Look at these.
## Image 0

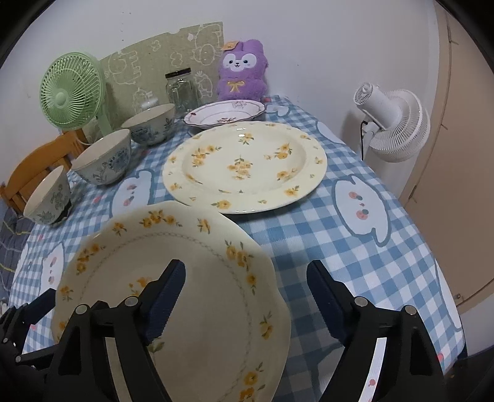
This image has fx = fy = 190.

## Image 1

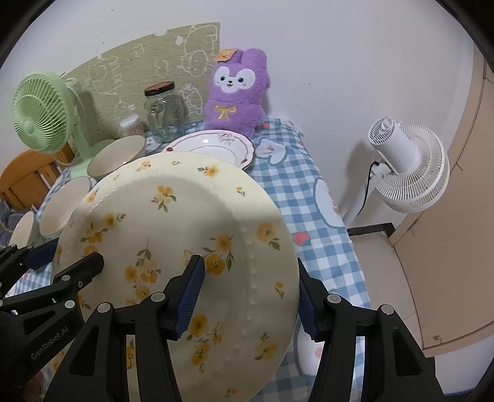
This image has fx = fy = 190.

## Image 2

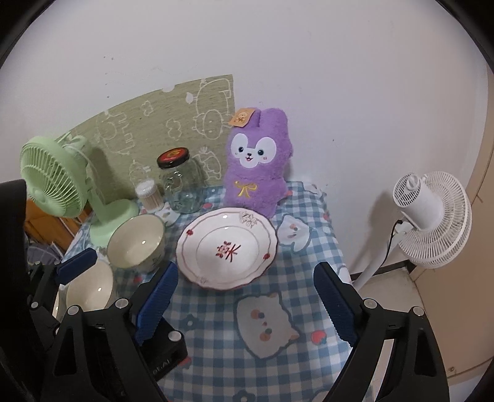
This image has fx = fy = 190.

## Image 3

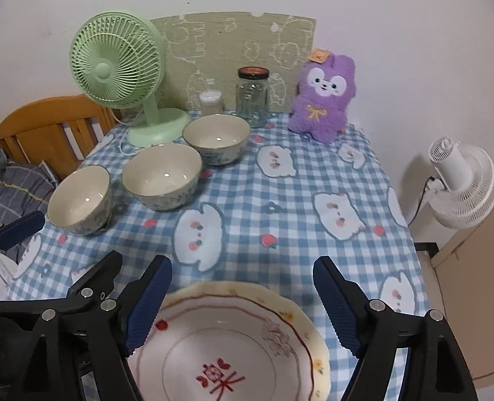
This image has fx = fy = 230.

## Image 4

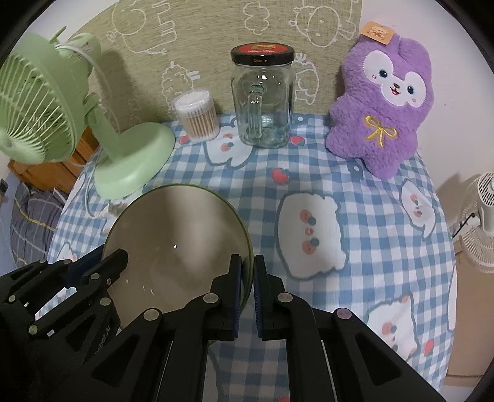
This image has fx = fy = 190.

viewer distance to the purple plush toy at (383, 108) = 15.2 cm.
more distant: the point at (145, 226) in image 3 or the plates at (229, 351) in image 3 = The point at (145, 226) in image 3.
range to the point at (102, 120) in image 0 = 37.7 cm.
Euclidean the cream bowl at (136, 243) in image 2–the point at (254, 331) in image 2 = 27.2 cm.
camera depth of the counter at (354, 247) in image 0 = 15.8 cm.
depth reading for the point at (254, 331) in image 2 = 23.1 cm.
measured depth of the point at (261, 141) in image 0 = 27.9 cm.
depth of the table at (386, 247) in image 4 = 17.6 cm.
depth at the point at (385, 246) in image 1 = 100.7 cm.
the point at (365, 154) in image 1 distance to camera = 58.1 cm.
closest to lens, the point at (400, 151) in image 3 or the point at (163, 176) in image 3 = The point at (163, 176) in image 3.
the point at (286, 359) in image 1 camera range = 14.6 cm.
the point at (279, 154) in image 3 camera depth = 45.8 cm.
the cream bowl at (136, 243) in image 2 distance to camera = 33.2 cm.
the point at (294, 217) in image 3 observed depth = 34.6 cm.
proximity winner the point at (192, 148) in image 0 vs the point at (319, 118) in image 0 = The point at (192, 148) in image 0.
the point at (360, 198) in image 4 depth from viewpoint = 20.9 cm.
